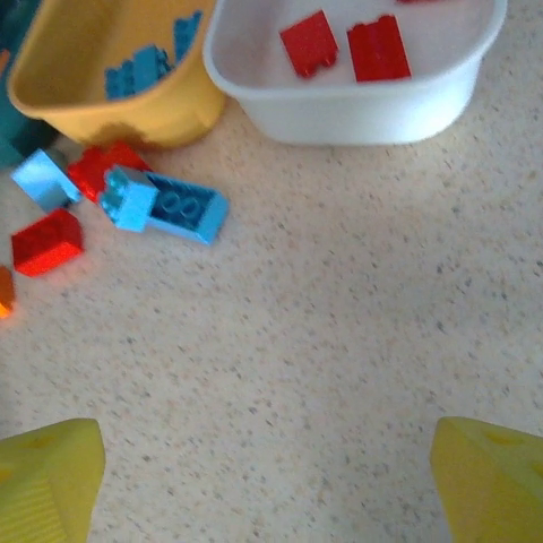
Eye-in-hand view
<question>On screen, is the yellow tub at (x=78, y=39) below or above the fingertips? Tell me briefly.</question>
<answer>In the shot, the yellow tub at (x=78, y=39) is above the fingertips.</answer>
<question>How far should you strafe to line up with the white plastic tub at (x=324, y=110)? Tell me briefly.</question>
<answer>Best guess: 33 mm right.</answer>
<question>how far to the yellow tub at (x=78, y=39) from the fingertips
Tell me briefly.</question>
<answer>approx 400 mm</answer>
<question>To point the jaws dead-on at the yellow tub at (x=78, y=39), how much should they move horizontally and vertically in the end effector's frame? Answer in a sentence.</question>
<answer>You'd move 158 mm left and 88 mm up.</answer>
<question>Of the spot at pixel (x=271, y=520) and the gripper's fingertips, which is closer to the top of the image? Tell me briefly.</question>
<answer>The gripper's fingertips are closer to the top edge than the spot at pixel (x=271, y=520).</answer>
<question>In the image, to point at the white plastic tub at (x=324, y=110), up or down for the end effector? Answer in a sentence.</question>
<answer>It's up.</answer>
